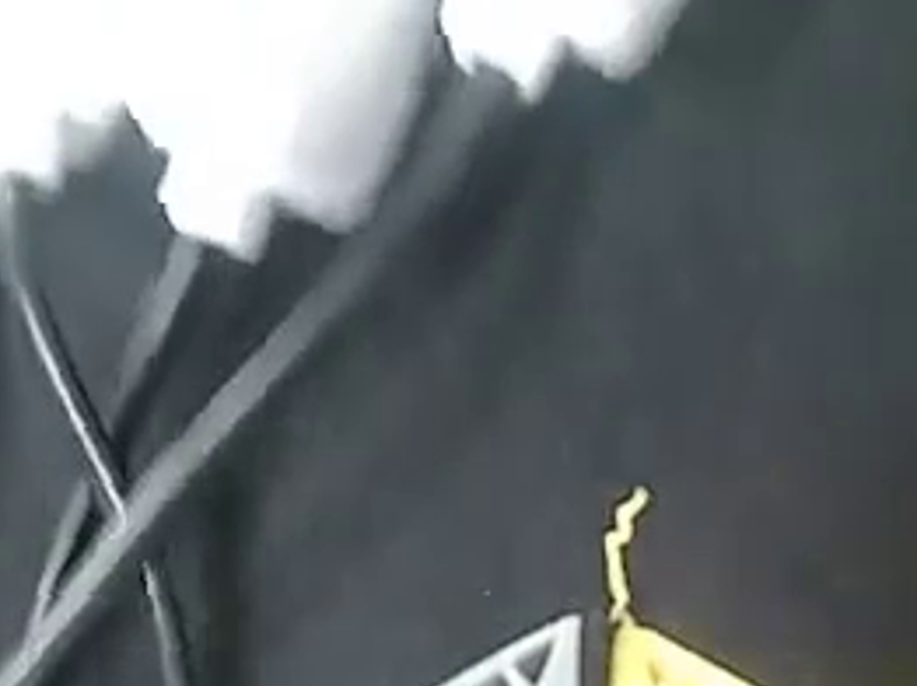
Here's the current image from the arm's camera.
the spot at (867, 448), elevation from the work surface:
0.000 m
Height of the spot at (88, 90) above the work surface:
0.016 m
